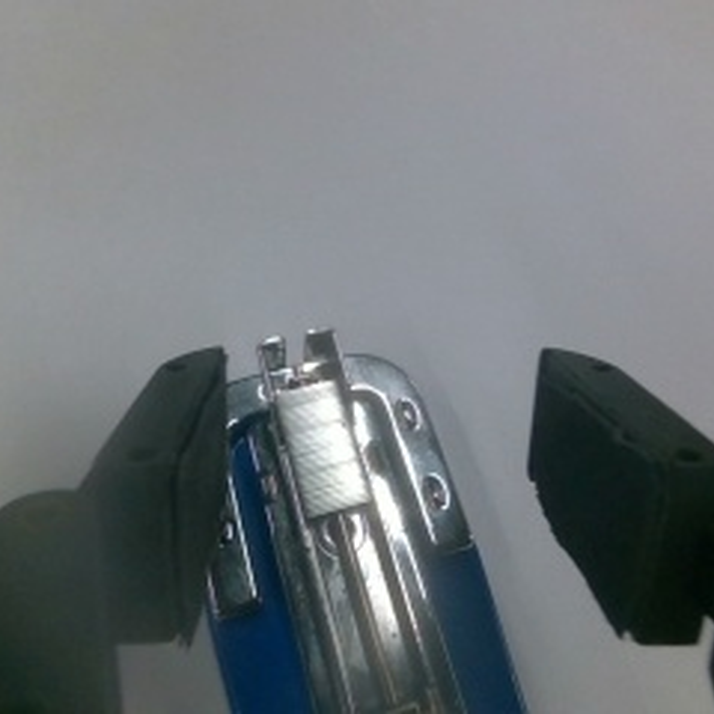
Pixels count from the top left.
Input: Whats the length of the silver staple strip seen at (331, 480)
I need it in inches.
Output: Approx. 1 inch.
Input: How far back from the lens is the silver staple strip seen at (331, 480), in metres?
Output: Approx. 0.12 metres.
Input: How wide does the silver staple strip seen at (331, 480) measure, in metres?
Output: Approx. 0.01 metres.
